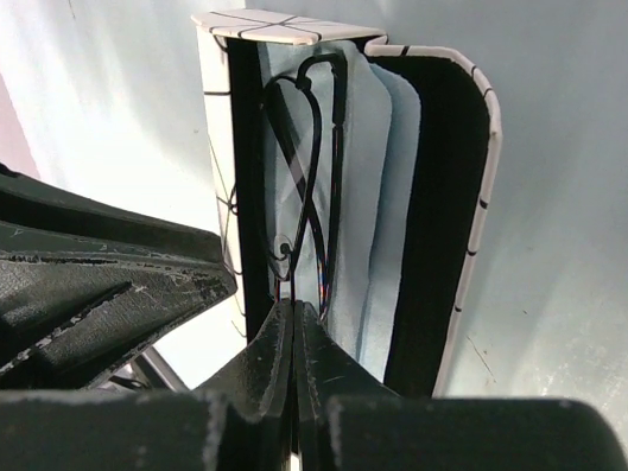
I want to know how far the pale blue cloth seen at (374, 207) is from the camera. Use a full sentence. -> The pale blue cloth seen at (374, 207) lies at roughly 0.134m from the camera.
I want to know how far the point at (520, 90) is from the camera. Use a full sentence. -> The point at (520, 90) lies at roughly 0.097m from the camera.
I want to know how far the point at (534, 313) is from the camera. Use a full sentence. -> The point at (534, 313) lies at roughly 0.114m from the camera.
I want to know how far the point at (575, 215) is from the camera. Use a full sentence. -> The point at (575, 215) lies at roughly 0.098m from the camera.
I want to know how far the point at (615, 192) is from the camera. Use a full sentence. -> The point at (615, 192) lies at roughly 0.091m from the camera.
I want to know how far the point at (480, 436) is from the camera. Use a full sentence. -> The point at (480, 436) lies at roughly 0.032m from the camera.
